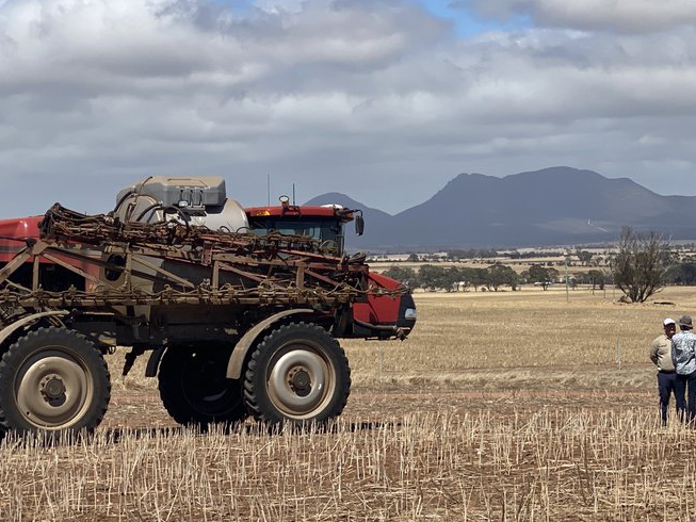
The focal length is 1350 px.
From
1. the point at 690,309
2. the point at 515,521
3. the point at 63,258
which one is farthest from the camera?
the point at 690,309

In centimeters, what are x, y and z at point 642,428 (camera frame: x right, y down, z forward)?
(352, 200, 1645)

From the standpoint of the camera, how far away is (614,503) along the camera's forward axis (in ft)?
37.8

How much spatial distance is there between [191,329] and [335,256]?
2.24m

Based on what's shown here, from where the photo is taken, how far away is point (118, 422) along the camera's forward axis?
20.3 m

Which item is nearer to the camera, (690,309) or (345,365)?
(345,365)

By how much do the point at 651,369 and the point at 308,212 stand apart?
19024 mm

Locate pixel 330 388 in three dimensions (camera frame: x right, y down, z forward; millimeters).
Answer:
(-214, 1574, 16865)

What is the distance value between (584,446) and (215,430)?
448 cm

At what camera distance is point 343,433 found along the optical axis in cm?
1622

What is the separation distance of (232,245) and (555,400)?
871 centimetres

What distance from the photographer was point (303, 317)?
17214mm

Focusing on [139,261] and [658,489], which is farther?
[139,261]

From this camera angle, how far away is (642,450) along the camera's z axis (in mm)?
14844

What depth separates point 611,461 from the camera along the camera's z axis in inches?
550

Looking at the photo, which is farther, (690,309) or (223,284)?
(690,309)

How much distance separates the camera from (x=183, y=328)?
16771mm

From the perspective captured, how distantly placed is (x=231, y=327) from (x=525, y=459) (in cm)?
456

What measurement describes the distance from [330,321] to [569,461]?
4.63 m

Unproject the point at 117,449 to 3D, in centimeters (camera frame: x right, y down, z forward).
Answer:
(-249, 203, 1468)

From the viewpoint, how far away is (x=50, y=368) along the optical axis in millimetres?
15384

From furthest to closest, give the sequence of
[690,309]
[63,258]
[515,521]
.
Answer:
[690,309] → [63,258] → [515,521]

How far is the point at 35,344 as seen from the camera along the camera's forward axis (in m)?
15.3
